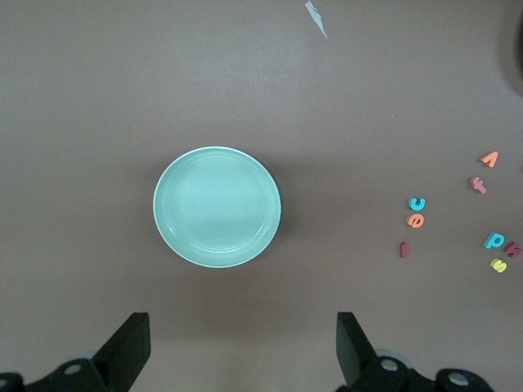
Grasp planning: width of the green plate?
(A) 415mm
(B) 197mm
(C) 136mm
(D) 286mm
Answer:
B
